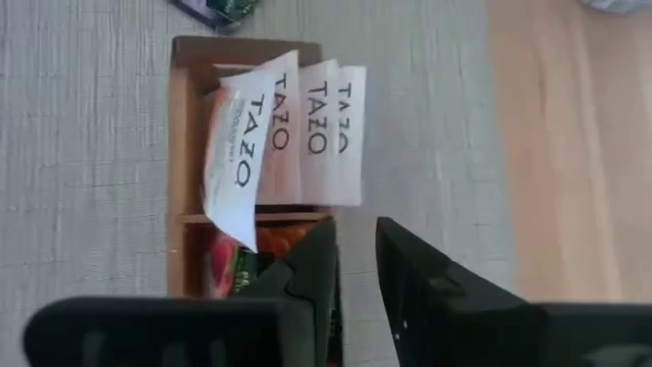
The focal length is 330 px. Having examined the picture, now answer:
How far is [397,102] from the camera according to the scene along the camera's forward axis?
227 millimetres

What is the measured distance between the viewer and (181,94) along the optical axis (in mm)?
156

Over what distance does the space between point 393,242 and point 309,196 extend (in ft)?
0.200

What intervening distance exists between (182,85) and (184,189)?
0.160 ft

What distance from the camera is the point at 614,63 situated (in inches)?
10.33

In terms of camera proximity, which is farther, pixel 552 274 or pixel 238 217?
pixel 552 274

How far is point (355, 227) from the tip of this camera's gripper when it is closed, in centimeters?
10.4

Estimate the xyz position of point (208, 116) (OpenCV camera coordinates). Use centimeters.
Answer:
(-5.6, -3.2, 15.8)

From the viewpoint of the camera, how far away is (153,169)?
0.196m

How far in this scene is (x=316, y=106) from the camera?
0.484 ft

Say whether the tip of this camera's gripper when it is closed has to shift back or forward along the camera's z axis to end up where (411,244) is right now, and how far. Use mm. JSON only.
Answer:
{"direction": "back", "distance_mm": 25}

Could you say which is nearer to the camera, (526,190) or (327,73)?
(327,73)

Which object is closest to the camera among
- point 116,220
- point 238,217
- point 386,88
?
point 238,217

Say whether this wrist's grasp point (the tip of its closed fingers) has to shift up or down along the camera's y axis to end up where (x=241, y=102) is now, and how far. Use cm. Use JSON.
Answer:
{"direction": "up", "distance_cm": 5.4}

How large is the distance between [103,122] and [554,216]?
0.306 m

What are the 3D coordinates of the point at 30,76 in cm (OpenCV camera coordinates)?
(-17.2, -6.2, 19.1)

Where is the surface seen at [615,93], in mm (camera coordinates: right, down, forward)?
(228, -72, 260)

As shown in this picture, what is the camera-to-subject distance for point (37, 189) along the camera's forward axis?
0.185 meters

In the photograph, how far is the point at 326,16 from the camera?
226 millimetres

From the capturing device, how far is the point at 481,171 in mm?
232

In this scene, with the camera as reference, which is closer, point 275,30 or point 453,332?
point 453,332

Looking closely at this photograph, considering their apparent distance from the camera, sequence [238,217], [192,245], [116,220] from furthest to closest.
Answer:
[116,220] > [192,245] > [238,217]

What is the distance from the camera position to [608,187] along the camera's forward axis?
0.817ft

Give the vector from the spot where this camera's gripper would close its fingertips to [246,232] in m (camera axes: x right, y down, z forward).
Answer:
(-0.042, 0.001, 0.022)

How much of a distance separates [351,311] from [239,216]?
110 millimetres

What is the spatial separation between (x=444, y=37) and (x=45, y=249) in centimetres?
28.6
